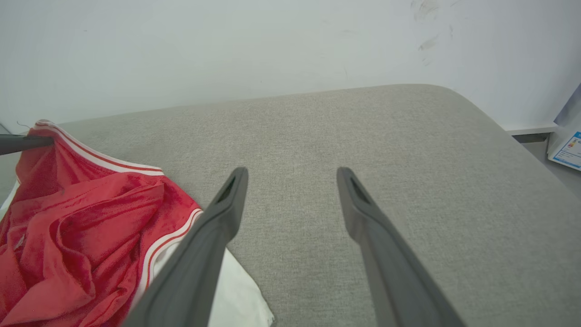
1. How much distance separates the camera from point (214, 179)?
That's 11.0 in.
2. From where the camera sits, does point (68, 242) lie nearer than point (365, 155)? Write 1 for yes and 0 for no.
1
3. depth from camera for point (429, 145)
The depth is 11.5 in.
4. What distance is point (462, 129) from the camera at?
Roughly 12.4 in.
